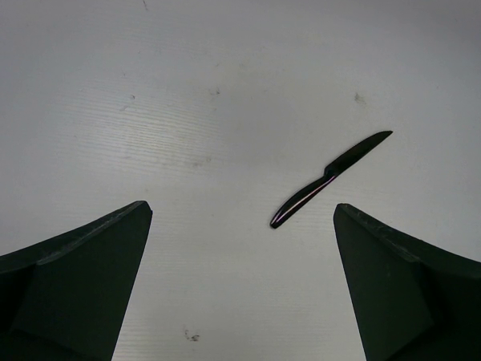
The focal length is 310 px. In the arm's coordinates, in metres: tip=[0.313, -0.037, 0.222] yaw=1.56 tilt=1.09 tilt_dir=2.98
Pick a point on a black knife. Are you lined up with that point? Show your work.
Black knife: at (361, 150)
Going straight down, the gripper lands at: (195, 222)
Error right in the image ≈ 0.209 m
Error up in the image ≈ 0.096 m
Image right, in the arm's axes = (cos(yaw), sin(yaw)) = (cos(1.56), sin(1.56)) = (0.011, 1.000)
Image up, in the arm's axes = (-sin(yaw), cos(yaw)) = (-1.000, 0.011)
Move = error right * image right + error up * image up = 0.209 * (0.011, 1.000) + 0.096 * (-1.000, 0.011) = (-0.094, 0.210) m
Goal = tip + move = (0.313, -0.037) + (-0.094, 0.210) = (0.219, 0.173) m
Distance to move = sqrt((-0.094)^2 + 0.210^2) = 0.230 m
Lined up (within 0.02 m)? 0.230 >= 0.02, so no
